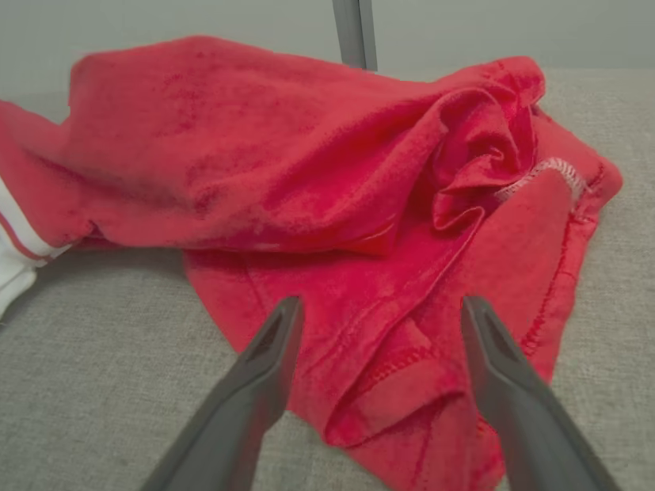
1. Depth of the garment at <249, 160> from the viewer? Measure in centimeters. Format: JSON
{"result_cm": 13.7}
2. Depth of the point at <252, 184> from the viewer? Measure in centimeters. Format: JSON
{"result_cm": 13.1}
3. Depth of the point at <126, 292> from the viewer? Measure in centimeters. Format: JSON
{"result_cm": 18.1}
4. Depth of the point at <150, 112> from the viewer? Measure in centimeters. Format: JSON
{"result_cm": 14.1}
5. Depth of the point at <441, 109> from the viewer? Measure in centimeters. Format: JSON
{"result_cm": 14.3}
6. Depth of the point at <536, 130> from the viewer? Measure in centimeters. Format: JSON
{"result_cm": 16.8}
